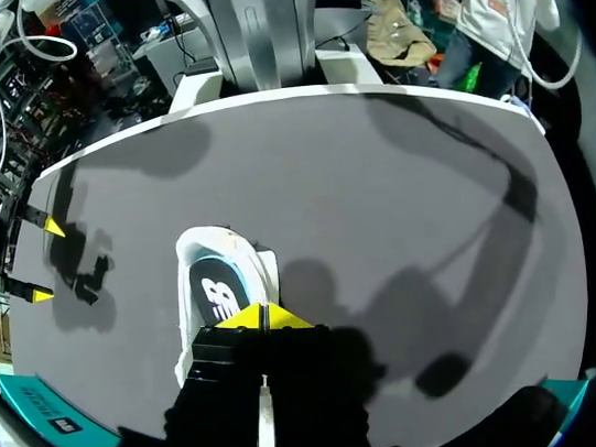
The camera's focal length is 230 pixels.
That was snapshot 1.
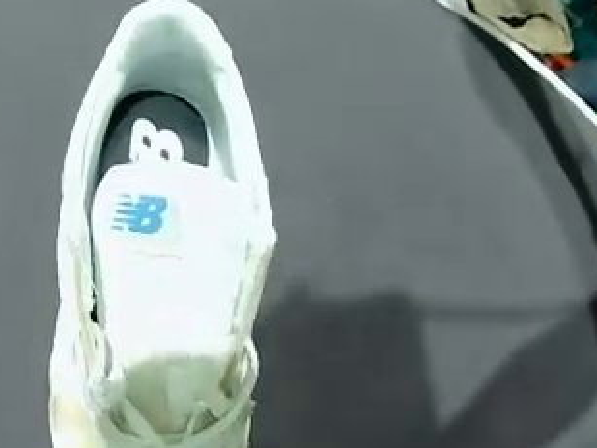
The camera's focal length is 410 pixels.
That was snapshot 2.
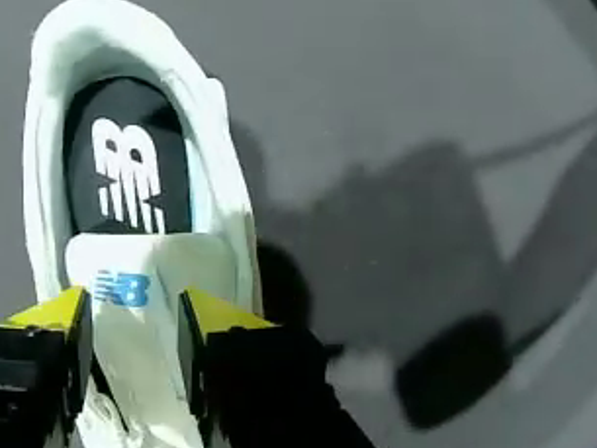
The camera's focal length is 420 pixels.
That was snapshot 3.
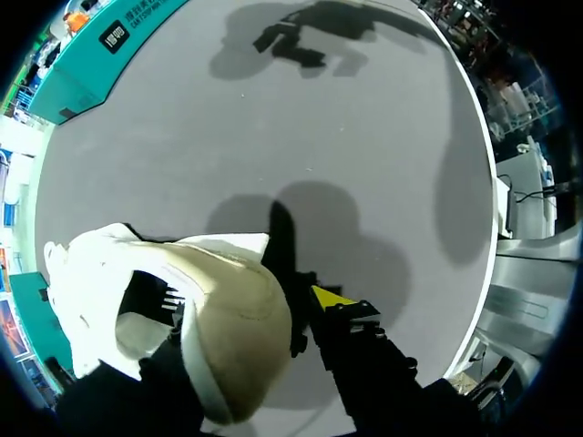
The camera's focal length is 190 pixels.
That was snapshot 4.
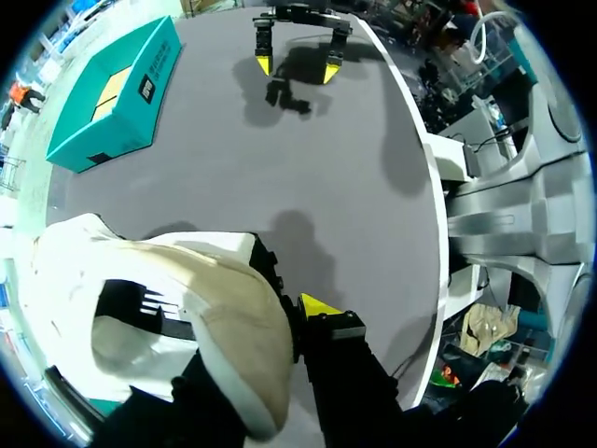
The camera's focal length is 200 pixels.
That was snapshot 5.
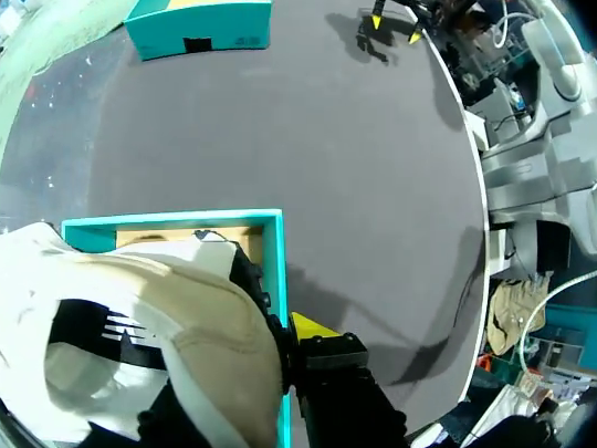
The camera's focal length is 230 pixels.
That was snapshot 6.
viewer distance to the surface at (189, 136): 0.370 m
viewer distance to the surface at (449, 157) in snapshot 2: 0.328 m
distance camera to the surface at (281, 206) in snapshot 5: 0.331 m
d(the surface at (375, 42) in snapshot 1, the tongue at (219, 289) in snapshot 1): 1.698 m
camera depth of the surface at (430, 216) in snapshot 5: 0.368 m
